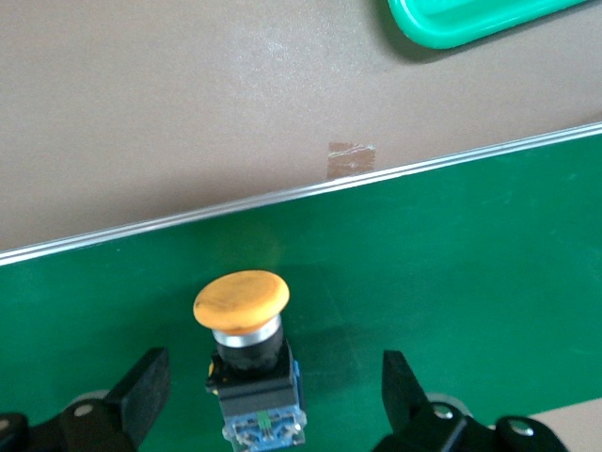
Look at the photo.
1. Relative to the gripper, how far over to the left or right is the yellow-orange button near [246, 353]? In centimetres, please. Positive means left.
1.1
